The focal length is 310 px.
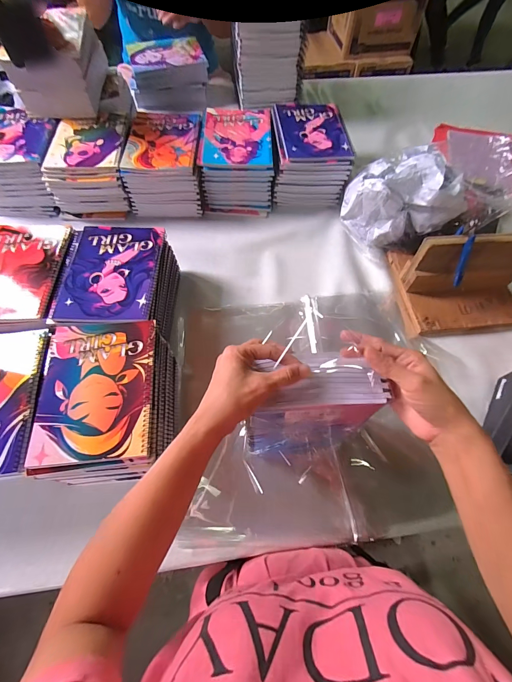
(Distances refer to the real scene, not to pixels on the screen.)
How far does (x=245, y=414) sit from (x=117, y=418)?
0.676ft

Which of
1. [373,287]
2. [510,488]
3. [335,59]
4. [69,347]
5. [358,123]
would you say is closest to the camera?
[510,488]

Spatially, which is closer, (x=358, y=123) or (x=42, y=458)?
(x=42, y=458)

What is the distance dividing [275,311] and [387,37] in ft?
5.896

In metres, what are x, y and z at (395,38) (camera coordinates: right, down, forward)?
(0.690, -1.495, 1.546)

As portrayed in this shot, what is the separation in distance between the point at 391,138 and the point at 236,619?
3.331ft

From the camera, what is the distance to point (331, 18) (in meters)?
1.643

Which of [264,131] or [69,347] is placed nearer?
[69,347]

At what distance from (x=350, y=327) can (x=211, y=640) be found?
0.506m

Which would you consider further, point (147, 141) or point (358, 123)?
point (358, 123)

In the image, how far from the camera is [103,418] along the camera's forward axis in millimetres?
411

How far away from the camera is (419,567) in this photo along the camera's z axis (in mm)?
1060

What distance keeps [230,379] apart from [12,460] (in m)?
0.303

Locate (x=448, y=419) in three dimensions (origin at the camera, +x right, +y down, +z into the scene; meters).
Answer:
(0.181, 0.074, 0.295)

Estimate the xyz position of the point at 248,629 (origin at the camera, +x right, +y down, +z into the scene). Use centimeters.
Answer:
(-0.5, 19.6, 21.3)

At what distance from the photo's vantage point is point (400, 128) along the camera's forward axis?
825mm

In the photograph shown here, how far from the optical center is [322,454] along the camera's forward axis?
0.497 metres

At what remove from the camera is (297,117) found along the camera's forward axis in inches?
27.84

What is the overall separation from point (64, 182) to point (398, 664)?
2.739 ft

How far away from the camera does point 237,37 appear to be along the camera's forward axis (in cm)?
71.3

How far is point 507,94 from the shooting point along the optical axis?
1083 millimetres

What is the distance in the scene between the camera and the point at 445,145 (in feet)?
2.731

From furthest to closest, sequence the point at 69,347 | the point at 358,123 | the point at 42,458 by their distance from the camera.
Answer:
the point at 358,123 > the point at 69,347 > the point at 42,458
